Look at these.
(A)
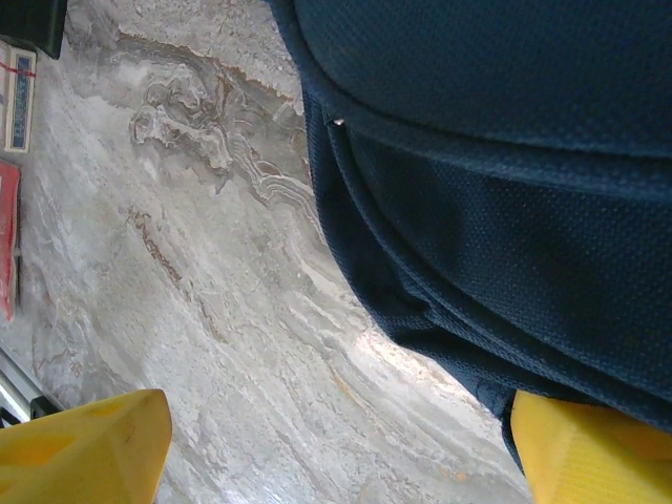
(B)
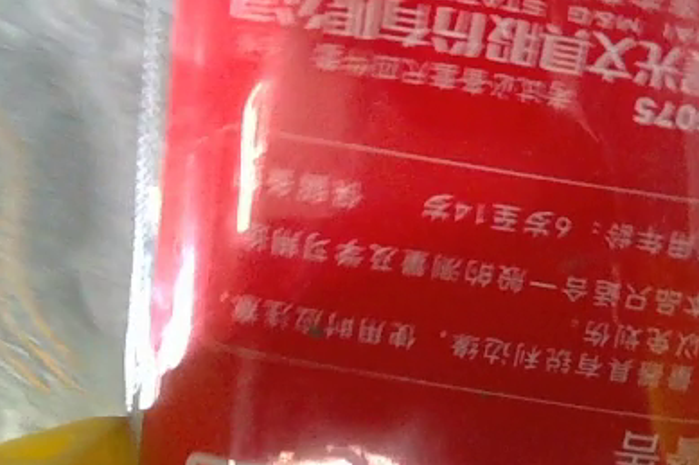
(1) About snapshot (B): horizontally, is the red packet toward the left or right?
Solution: Right
